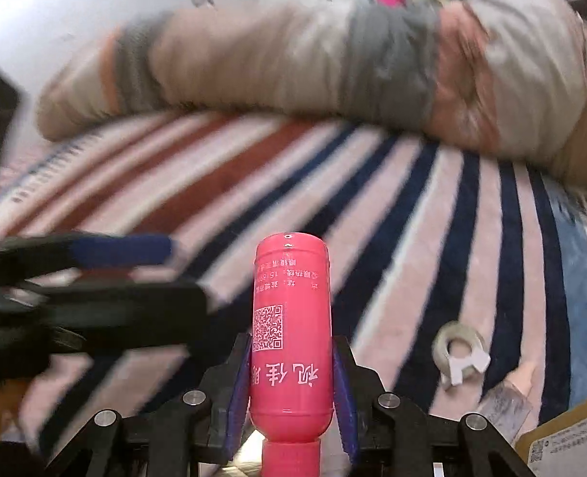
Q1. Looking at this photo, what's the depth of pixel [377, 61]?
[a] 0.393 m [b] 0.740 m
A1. a

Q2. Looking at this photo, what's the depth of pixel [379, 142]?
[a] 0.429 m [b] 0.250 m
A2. a

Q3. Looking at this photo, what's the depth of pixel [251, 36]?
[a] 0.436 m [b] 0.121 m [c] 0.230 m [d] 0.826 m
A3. a

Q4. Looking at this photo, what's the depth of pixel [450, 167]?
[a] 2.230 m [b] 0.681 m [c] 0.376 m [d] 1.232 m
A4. c

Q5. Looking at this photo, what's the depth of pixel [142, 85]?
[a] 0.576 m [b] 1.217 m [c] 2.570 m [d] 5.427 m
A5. a

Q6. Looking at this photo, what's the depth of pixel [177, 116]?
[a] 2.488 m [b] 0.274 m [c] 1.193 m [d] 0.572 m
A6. d

